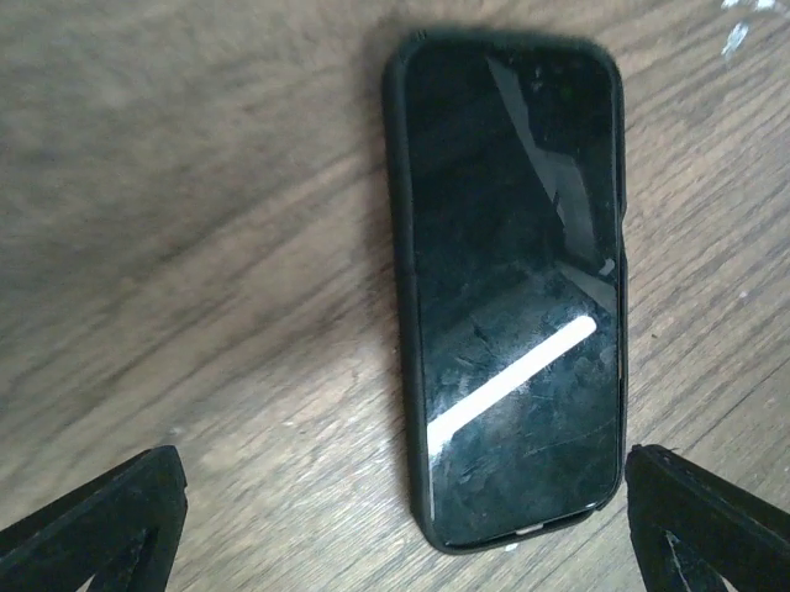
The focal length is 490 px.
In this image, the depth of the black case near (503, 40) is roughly 13.3 cm.
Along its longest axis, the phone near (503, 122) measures 15.2 cm.
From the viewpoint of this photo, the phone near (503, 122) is 13.5 cm away.
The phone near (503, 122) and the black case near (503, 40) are 2.3 cm apart.
